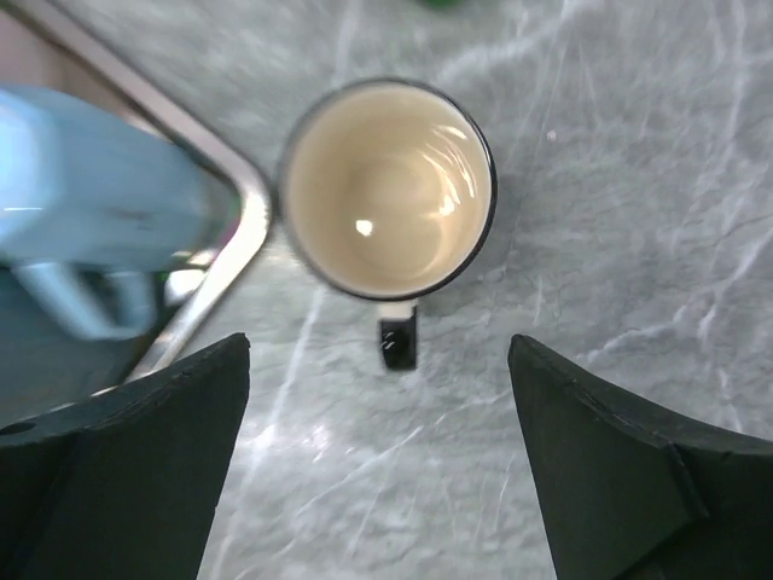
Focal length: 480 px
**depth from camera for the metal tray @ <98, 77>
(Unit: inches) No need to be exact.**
11 inches.

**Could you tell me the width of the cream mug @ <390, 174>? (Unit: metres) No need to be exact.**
0.09 metres.

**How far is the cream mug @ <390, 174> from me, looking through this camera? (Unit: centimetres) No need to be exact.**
27 centimetres.

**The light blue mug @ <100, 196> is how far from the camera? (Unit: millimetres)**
197 millimetres.

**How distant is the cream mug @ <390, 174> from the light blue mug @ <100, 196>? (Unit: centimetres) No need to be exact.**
15 centimetres.

